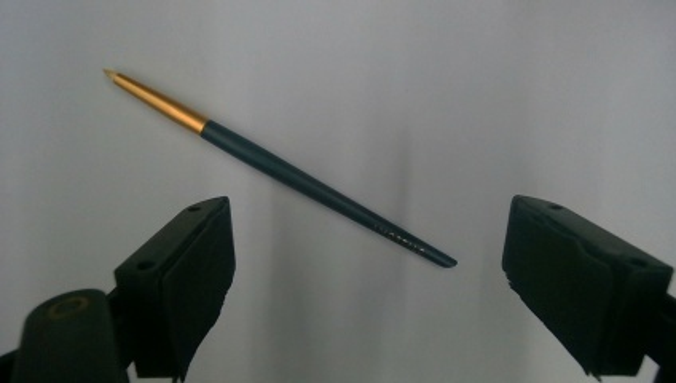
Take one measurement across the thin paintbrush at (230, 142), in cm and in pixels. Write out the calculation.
Physical size ≈ 14.9 cm
Endpoints: (106, 73), (453, 266)
Size in the image = √((453 - 106)² + (266 - 73)²) = 397 px
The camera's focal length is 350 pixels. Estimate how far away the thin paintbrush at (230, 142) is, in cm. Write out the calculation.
Depth = focal length · physical size / size in the image = 350 · 14.9 / 397 = 13.1 cm
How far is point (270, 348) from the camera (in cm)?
13.9
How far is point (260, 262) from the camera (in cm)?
13.6
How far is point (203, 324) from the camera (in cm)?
7.6
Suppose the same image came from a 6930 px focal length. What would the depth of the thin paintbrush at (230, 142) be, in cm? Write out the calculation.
Depth = focal length · physical size / size in the image = 6930 · 14.9 / 397 = 260.1 cm
